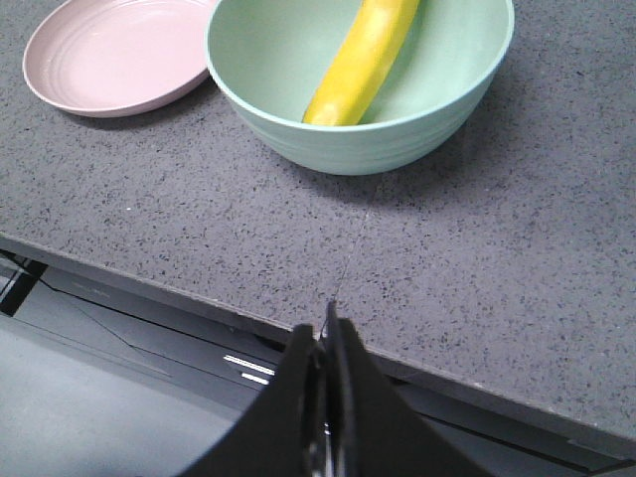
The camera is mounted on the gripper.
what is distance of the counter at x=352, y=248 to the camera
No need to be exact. About 33 cm
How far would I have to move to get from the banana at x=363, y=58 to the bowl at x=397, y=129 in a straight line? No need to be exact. About 10 cm
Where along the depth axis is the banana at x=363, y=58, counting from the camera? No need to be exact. About 34 cm
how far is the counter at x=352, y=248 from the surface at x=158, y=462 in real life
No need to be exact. About 97 cm
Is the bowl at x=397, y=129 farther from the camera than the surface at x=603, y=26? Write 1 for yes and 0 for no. 0
